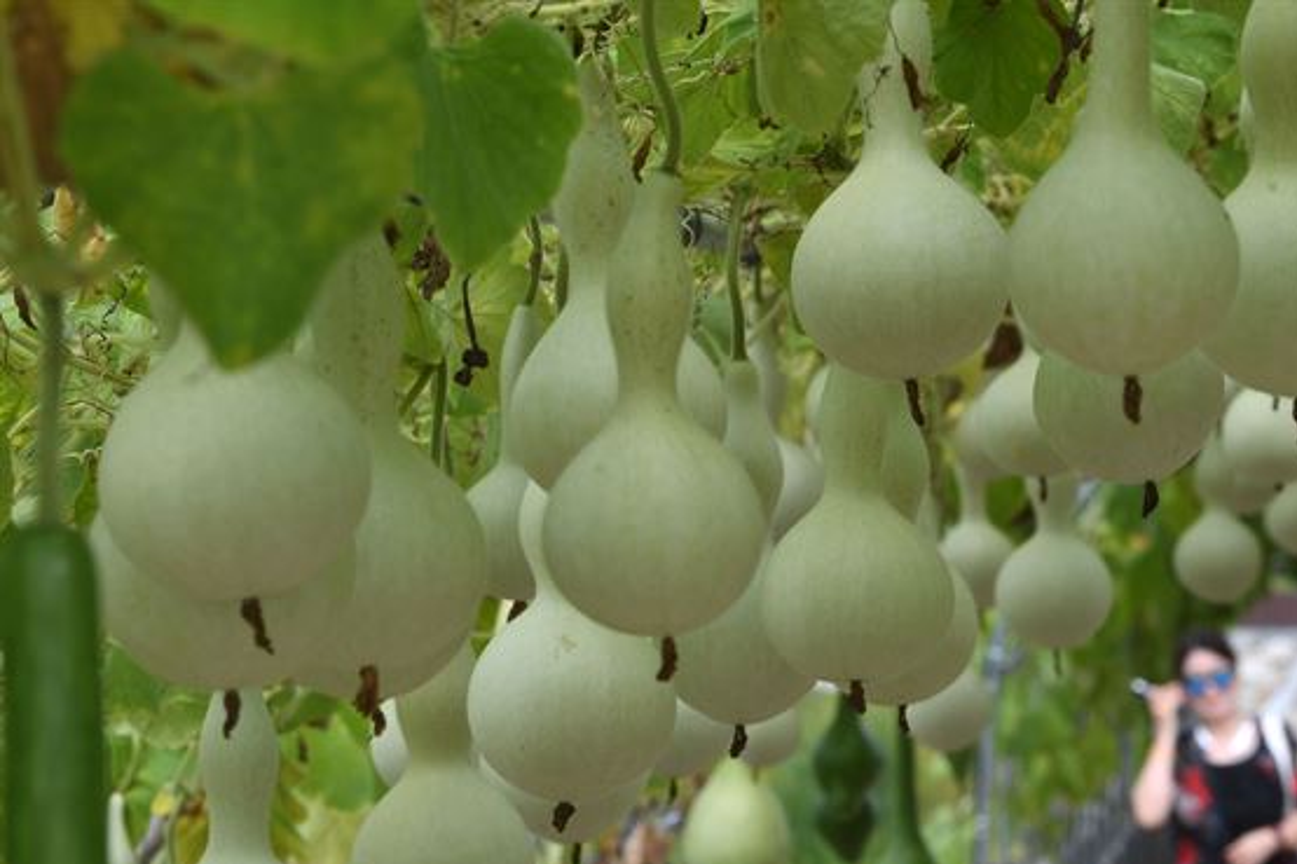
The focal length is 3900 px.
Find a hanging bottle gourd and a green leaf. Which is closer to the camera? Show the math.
Hanging bottle gourd: pixel (401, 502), depth ≈ 240.2 cm
Green leaf: pixel (244, 181), depth ≈ 198.7 cm
Comparison: 198.7 < 240.2
Closer: green leaf
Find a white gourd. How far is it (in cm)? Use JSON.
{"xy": [652, 462], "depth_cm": 239.8}
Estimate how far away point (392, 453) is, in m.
2.445
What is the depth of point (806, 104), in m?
2.781
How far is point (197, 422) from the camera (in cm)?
214.0
